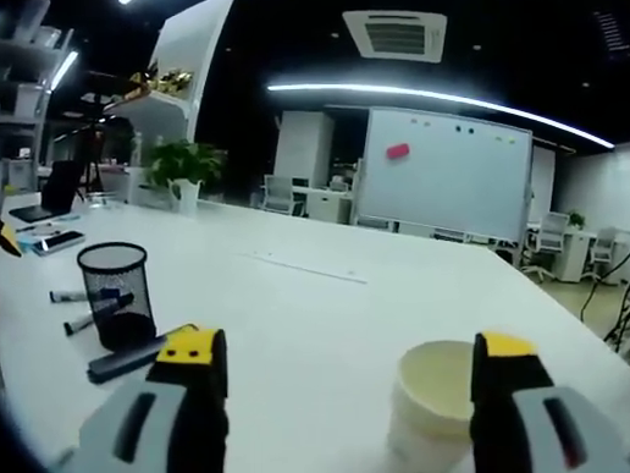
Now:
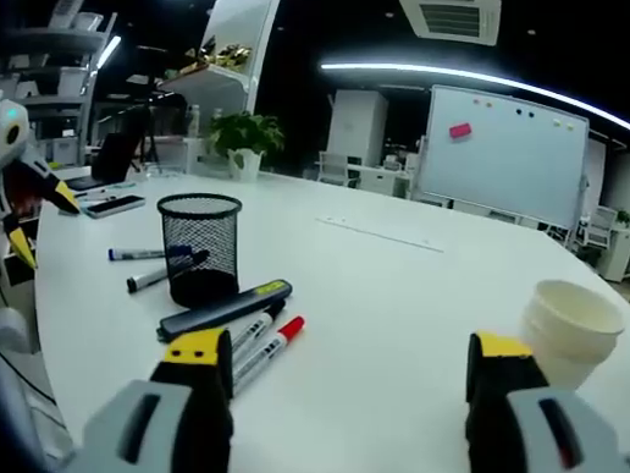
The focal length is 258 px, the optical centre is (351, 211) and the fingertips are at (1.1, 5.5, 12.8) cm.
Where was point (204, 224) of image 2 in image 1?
[115, 277]
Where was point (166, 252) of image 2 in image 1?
[92, 297]
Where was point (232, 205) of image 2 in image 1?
[140, 256]
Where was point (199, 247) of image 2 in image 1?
[123, 291]
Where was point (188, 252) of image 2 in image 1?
[115, 295]
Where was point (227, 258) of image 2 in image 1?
[143, 303]
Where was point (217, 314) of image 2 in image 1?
[134, 358]
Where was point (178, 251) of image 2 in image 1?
[107, 293]
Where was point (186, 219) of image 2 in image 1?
[98, 273]
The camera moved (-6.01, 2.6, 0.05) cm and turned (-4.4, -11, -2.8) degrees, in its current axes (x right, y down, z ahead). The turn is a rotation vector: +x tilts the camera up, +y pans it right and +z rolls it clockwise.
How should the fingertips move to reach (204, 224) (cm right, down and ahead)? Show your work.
Match in image 1: (115, 277)
Lens distortion: too large to triangulate
Depth ~ 19.1 cm
Right of the camera ~ -12.4 cm
Down from the camera ~ 1.1 cm
Offset = (right, down, depth) - fingertips = (-12.4, 1.1, 19.1) - (1.1, 5.5, 12.8) = (-13.5, -4.4, 6.3) cm
Between the fingers? no
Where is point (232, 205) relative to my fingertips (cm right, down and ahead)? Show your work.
Match in image 1: (140, 256)
Lens distortion: too large to triangulate
Depth ~ 25.2 cm
Right of the camera ~ -12.6 cm
Down from the camera ~ -0.6 cm
Offset = (right, down, depth) - fingertips = (-12.6, -0.6, 25.2) - (1.1, 5.5, 12.8) = (-13.7, -6.1, 12.4) cm
Between the fingers? no
